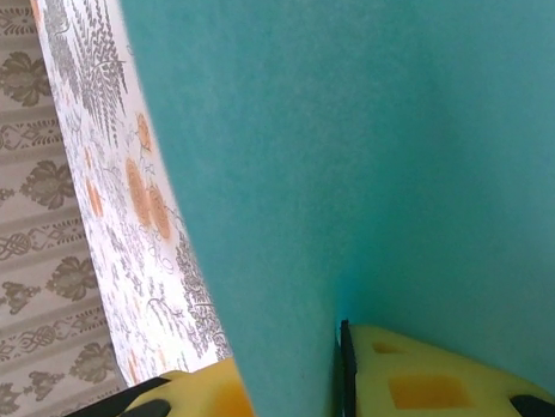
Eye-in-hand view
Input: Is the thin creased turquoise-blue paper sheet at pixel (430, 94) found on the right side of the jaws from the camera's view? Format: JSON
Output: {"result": true}
